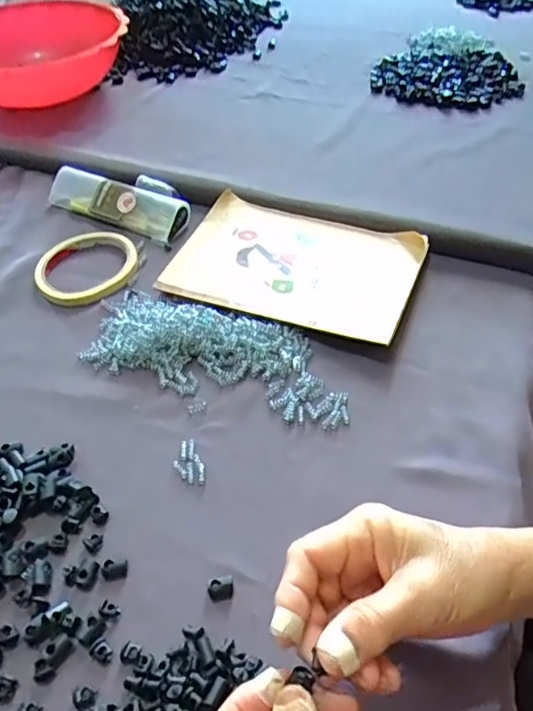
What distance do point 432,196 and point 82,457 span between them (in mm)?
397

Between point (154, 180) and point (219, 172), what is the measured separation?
7.0 centimetres

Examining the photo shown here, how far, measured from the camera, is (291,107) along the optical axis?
725mm

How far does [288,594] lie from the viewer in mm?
258

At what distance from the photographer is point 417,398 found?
0.419 meters

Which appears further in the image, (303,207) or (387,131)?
(387,131)

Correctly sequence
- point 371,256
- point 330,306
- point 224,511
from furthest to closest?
point 371,256 → point 330,306 → point 224,511

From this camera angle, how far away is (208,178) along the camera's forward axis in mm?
602

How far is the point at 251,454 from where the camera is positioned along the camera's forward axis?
1.280 feet

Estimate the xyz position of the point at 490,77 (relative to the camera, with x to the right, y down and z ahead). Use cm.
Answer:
(29.6, -36.7, 75.3)

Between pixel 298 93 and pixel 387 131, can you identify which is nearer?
pixel 387 131

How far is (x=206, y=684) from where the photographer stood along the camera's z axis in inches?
11.23

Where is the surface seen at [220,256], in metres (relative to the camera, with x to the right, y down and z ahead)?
(-0.042, -0.091, 0.527)

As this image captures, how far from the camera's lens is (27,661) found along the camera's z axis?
299 millimetres

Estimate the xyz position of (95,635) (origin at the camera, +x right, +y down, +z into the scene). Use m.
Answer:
(-0.092, 0.151, 0.308)

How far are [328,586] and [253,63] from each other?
0.771 m

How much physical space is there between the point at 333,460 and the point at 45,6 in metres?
0.759

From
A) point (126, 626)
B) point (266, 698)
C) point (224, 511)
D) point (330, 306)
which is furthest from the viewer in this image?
point (330, 306)

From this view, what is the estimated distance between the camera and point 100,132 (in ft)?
2.275

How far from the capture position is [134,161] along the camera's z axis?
62.4cm

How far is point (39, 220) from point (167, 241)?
146mm

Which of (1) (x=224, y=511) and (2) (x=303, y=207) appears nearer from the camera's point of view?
(1) (x=224, y=511)

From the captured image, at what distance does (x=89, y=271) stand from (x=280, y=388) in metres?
0.232
